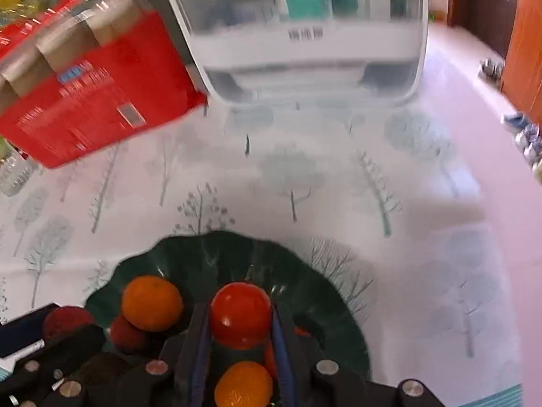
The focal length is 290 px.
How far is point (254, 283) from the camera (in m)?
0.209
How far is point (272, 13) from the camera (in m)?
0.212
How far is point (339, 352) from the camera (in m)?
0.165
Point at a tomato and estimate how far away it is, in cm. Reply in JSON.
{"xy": [241, 314], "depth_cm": 11.2}
